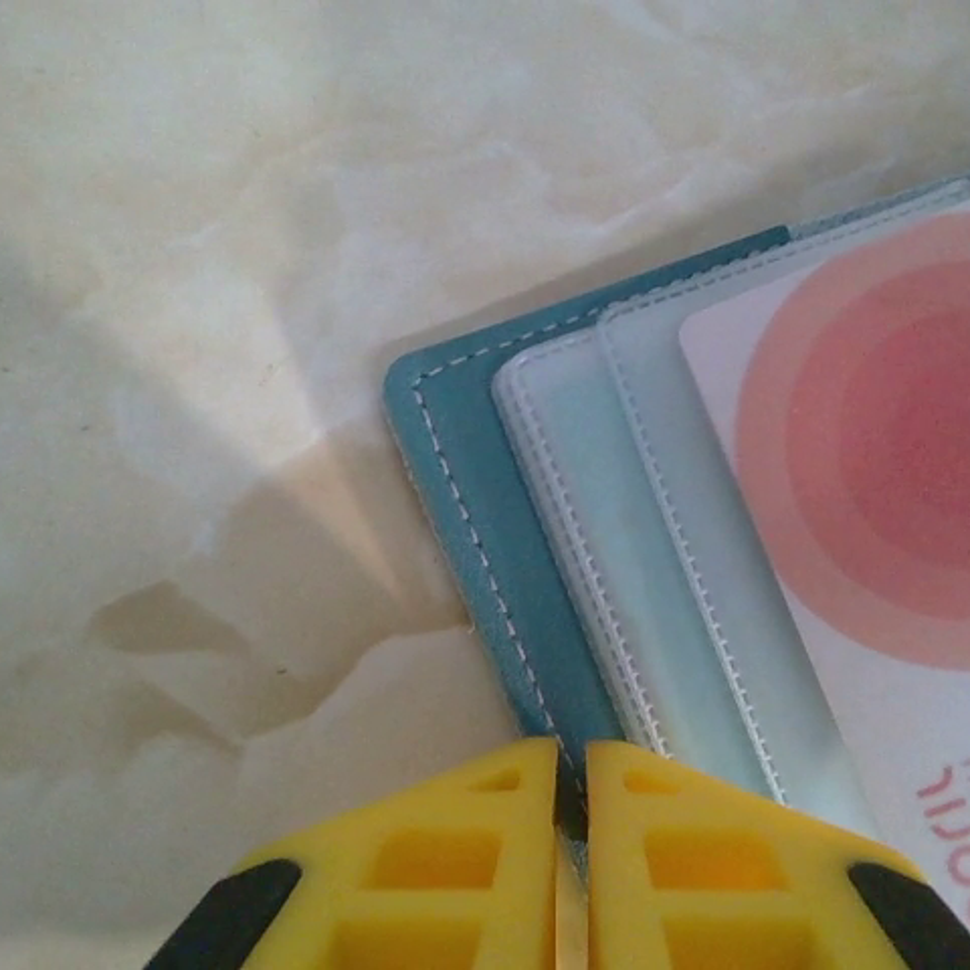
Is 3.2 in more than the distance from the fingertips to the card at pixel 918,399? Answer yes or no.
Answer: Yes
